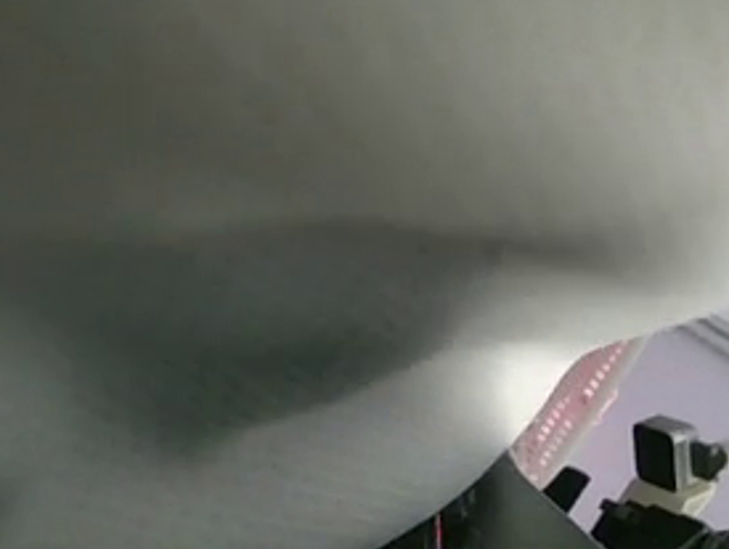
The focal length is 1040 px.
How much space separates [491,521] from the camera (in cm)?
9.2

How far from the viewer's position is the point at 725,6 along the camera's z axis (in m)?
0.07

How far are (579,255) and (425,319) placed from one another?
0.01 meters

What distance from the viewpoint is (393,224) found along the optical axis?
2.79 inches

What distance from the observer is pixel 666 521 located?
0.62 metres

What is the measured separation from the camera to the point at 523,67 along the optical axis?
6.6 centimetres

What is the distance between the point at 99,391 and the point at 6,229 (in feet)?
0.05

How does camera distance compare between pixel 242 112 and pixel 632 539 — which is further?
pixel 632 539

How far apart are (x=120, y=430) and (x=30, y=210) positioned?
1.9 cm

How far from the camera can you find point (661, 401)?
1186 mm

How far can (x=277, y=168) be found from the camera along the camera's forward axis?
0.07 meters

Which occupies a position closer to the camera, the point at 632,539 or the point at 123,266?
the point at 123,266

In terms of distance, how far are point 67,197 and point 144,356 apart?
0.047 ft

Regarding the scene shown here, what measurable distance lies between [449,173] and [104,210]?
0.02 m

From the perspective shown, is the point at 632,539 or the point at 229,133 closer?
the point at 229,133

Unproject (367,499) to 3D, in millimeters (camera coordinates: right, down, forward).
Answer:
(0, 20, 90)

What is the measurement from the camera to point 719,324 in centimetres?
120.0

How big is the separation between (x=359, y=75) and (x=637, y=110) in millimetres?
20

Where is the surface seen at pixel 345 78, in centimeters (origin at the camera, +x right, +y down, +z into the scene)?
(-0.1, -1.2, 6.4)

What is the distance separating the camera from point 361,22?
6.2 centimetres

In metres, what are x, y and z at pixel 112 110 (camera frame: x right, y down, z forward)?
(-0.015, -0.010, 0.062)
